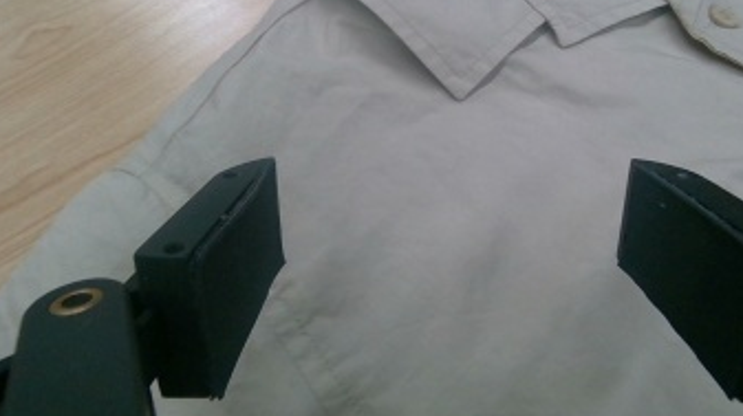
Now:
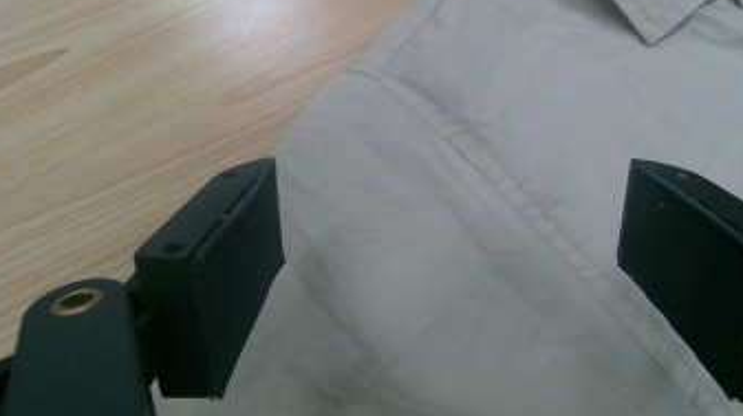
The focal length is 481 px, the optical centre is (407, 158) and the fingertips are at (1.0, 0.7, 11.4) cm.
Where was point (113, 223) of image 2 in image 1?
out of view
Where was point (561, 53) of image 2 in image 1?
[356, 121]
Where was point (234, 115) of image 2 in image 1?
out of view
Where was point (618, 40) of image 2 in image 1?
[424, 98]
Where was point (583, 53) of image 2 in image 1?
[381, 119]
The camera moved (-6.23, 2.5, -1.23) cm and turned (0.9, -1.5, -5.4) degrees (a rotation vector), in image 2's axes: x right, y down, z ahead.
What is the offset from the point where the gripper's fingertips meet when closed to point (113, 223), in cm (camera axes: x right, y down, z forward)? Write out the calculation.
In image 1: out of view, so can't triangulate
Depth by eye ~ 12.8 cm
Right of the camera = (x - centre x) * depth / focal length = (113 - 407) * 12.8 / 481 = -7.8 cm
Down from the camera = (y - centre y) * depth / focal length = (223 - 158) * 12.8 / 481 = 1.7 cm
From the fingertips = (right, down, depth) - fingertips = (-7.8, 1.7, 12.8) - (1.0, 0.7, 11.4) = (-8.8, 1.0, 1.4) cm
Between the fingers? no
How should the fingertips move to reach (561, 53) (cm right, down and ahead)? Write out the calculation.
In image 1: (356, 121)
Lens distortion: small
Without the rotation = (356, 121) rotated by (-0.9, 1.5, 5.4) degrees = (372, 125)
Shift in x = 372 - 561 = -189 px
Pixels from centre = 372 - 407 = -35 px
Depth = (focal length * move right - pixels from centre * move ahead) / shift = (481 * (-6.23) - (-35) * (-1.23)) / (-189) = (-2996.63 - 43.05) / (-189) = -3039.68 / (-189) = 16.1 cm
Right of the camera = (x - centre x) * depth / focal length = (561 - 407) * 16.1 / 481 = 5.2 cm
Down from the camera = (y - centre y) * depth / focal length = (53 - 158) * 16.1 / 481 = -3.5 cm
From the fingertips = (right, down, depth) - fingertips = (5.2, -3.5, 16.1) - (1.0, 0.7, 11.4) = (4.2, -4.2, 4.7) cm
Between the fingers? no
